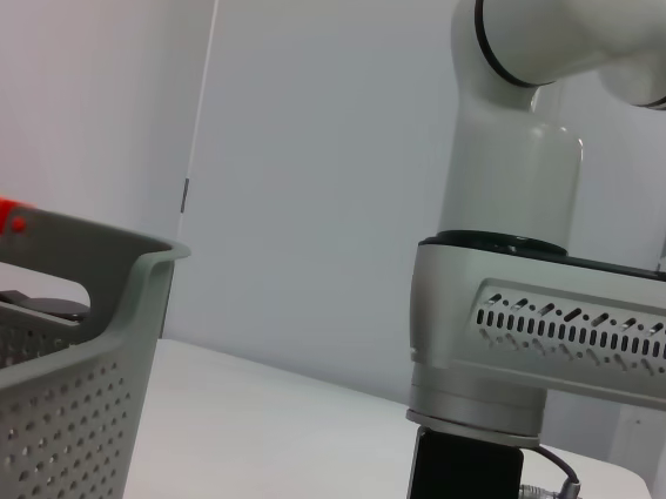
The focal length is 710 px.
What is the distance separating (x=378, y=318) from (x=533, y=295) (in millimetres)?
532

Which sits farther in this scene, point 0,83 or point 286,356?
point 286,356

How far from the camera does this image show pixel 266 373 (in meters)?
0.84

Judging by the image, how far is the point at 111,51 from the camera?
699 millimetres

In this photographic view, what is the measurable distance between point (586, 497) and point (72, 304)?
48.0 centimetres

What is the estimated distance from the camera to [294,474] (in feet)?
1.90

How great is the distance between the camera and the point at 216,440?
615 mm

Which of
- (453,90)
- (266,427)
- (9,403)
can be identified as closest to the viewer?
(9,403)

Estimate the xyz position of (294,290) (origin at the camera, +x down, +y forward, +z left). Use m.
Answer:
(0.051, 0.876, 0.048)

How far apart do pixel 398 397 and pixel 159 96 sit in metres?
0.45

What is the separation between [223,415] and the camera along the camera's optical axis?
26.71 inches

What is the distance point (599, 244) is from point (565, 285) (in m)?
0.64

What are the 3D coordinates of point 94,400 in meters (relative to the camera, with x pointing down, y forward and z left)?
(0.067, 0.316, 0.105)

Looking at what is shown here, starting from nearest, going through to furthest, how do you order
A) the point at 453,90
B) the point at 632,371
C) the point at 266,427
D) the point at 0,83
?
the point at 632,371 < the point at 0,83 < the point at 266,427 < the point at 453,90

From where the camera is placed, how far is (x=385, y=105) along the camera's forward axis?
83.3 centimetres

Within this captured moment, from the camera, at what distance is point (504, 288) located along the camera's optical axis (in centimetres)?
33.3

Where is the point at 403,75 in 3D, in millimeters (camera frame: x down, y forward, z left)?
(-200, 827, -81)

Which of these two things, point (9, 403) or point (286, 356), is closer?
point (9, 403)

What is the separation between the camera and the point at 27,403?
267 millimetres

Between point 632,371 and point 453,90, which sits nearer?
point 632,371

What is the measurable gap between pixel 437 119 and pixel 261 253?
0.869 ft

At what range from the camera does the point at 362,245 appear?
2.800ft

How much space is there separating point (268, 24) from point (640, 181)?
0.52 meters
